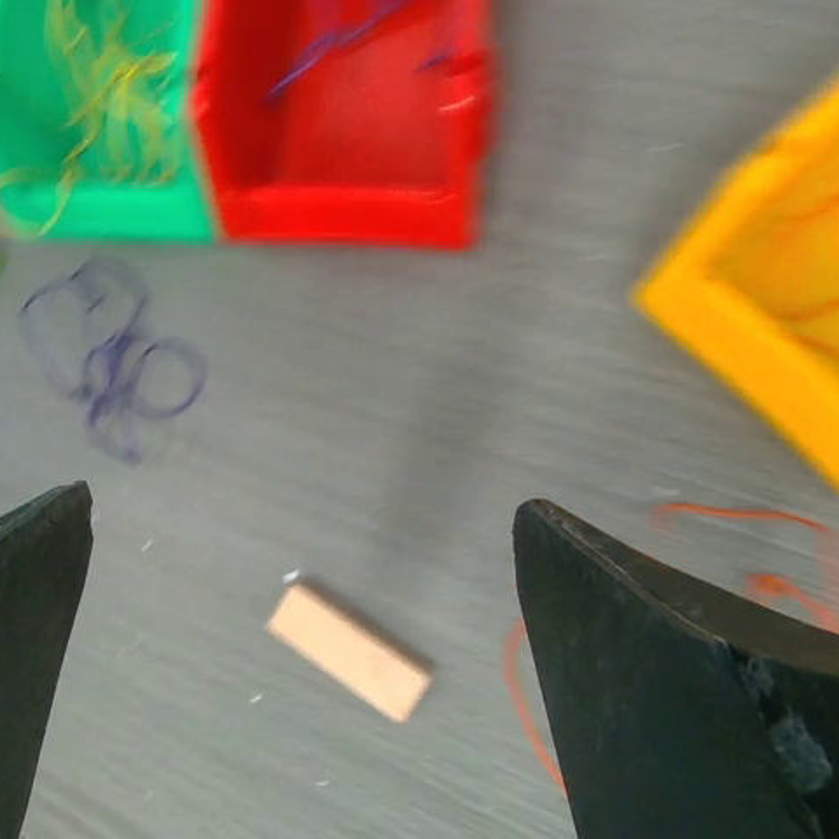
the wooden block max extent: 75 mm
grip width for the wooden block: 27 mm
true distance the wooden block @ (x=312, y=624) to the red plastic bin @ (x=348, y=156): 229 mm
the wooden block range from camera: 349 mm
